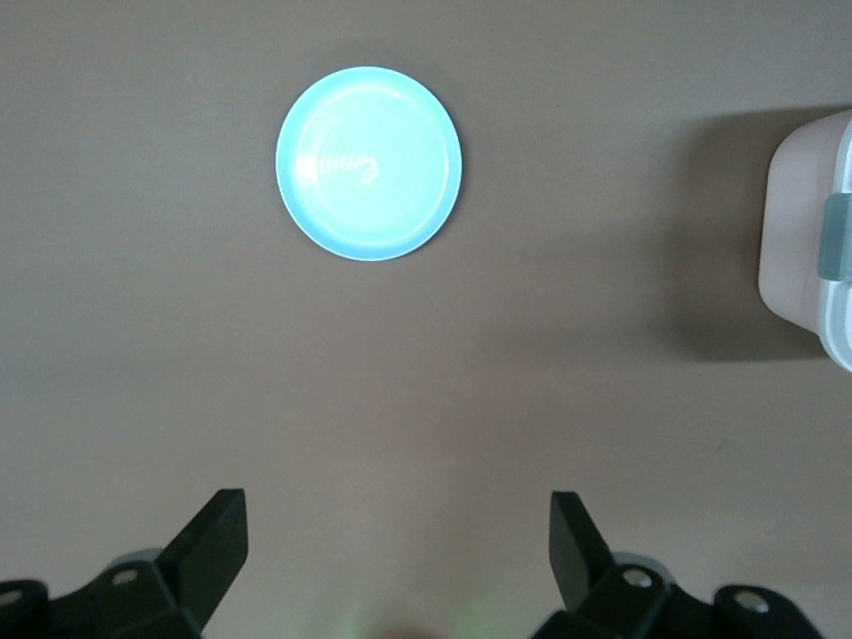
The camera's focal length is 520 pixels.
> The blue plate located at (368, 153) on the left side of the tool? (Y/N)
Y
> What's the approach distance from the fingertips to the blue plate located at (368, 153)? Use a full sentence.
Depth-wise, along the approach, the blue plate located at (368, 153) lies in front of the fingers by 37.1 centimetres.
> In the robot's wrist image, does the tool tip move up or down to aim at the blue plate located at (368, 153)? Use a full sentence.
For the jaws to point directly at the blue plate located at (368, 153), the camera frame direction is up.
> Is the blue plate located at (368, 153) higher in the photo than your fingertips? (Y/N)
Y.
